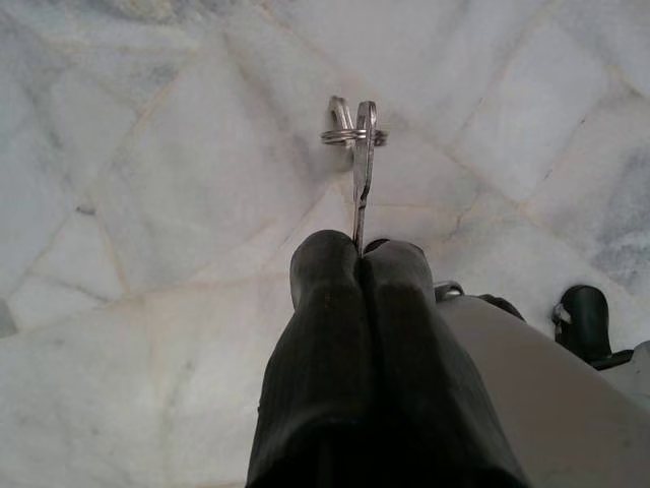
The camera sees the spot at pixel column 254, row 301 at a depth of 63.7 centimeters.
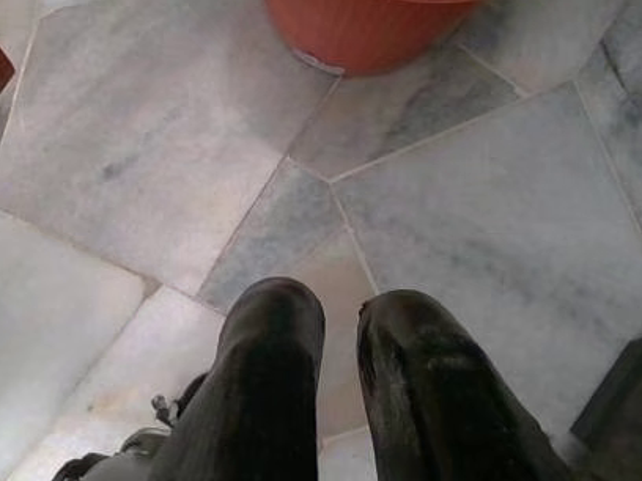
The camera sees the spot at pixel column 387, row 63 at a depth of 61.8 centimeters.
